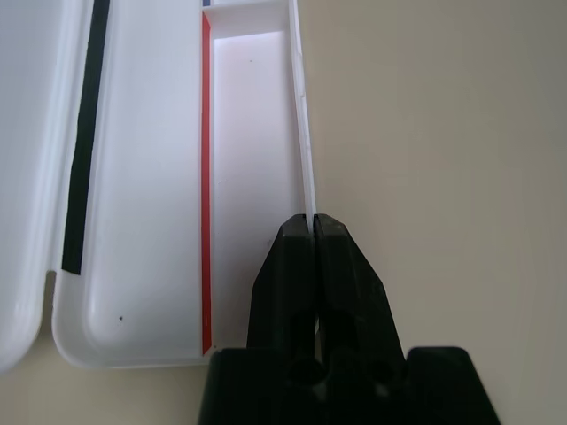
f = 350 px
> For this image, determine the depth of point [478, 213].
Around 124 millimetres
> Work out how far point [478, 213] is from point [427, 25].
Around 86 millimetres
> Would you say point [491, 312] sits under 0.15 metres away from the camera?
Yes
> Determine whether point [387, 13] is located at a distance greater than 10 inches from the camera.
No
